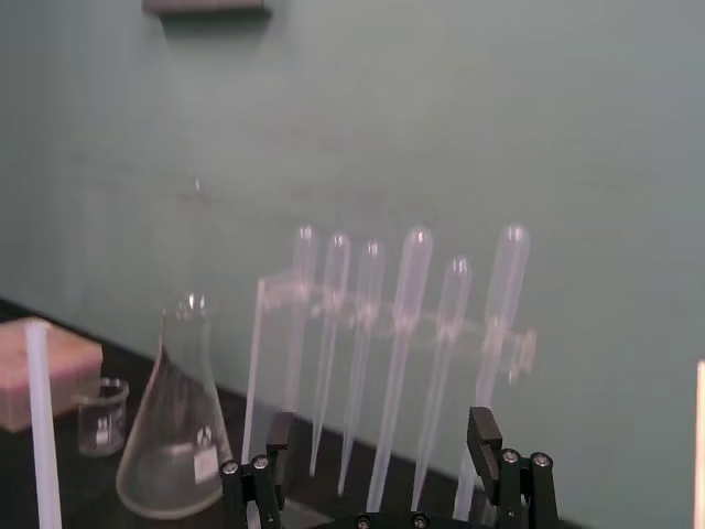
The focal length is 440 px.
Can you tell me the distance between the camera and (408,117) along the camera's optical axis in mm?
628

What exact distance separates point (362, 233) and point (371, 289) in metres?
0.451

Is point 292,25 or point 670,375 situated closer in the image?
point 670,375

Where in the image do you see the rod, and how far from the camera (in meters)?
(39, 419), 0.131 meters

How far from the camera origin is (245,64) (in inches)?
28.68

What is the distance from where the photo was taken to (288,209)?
738mm

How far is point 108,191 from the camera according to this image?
92.0 centimetres

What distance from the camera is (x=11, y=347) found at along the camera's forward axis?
16.07 inches

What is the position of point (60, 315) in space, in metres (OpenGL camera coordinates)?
(-0.737, -0.110, -1.067)

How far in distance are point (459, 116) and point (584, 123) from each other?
0.157 metres

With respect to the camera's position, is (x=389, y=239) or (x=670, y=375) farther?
(x=389, y=239)

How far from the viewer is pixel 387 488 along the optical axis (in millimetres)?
361

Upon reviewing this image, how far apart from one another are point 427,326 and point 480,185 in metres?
0.415

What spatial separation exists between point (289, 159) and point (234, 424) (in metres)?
0.446

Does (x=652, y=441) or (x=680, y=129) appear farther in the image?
(x=652, y=441)

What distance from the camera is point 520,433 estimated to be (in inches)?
24.60

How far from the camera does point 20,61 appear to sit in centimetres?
97.7

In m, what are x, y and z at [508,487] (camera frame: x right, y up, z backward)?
(0.050, -0.072, -0.143)
